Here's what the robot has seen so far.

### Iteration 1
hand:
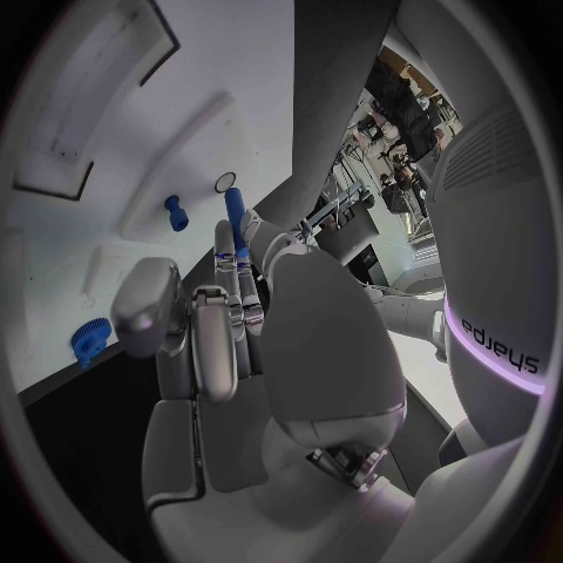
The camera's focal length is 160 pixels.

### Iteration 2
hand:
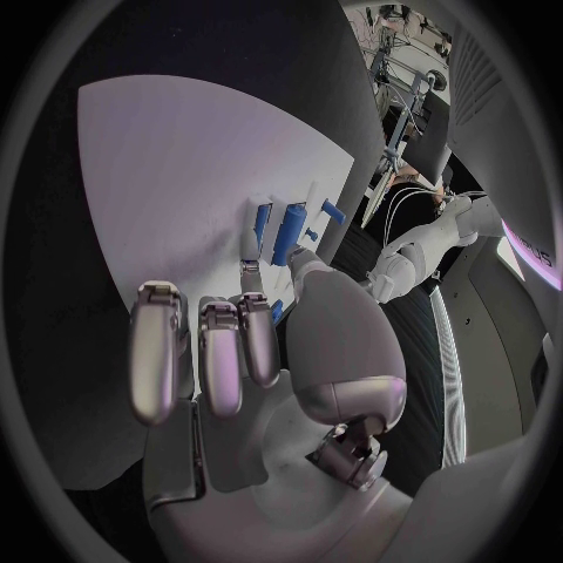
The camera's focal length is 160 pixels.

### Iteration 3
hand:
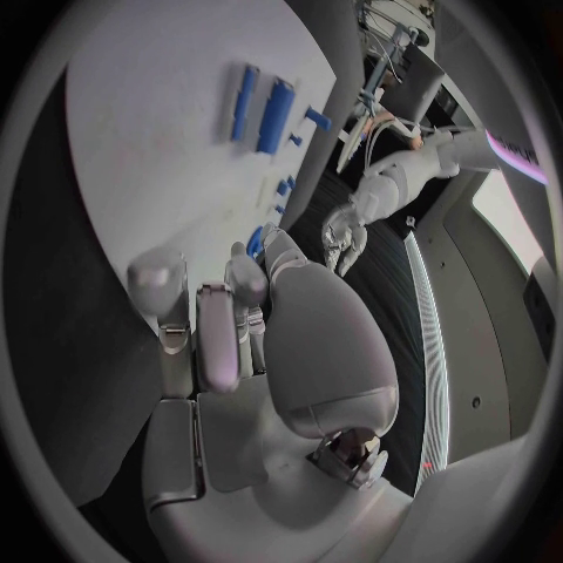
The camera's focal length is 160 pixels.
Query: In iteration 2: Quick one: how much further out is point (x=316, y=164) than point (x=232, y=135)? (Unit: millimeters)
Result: 97 mm
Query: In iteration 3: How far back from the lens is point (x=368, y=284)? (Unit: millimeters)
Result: 1231 mm
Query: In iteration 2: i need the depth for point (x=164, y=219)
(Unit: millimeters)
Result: 81 mm
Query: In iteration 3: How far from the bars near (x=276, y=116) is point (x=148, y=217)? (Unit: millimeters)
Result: 135 mm
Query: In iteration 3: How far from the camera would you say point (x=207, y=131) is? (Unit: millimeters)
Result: 100 mm
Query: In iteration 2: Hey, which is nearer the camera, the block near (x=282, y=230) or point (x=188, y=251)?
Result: point (x=188, y=251)
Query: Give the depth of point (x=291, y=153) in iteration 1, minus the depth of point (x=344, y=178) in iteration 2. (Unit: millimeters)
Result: -114 mm
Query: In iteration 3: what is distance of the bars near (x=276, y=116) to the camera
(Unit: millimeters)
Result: 122 mm
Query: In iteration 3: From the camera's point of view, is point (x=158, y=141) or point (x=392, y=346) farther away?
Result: point (x=392, y=346)
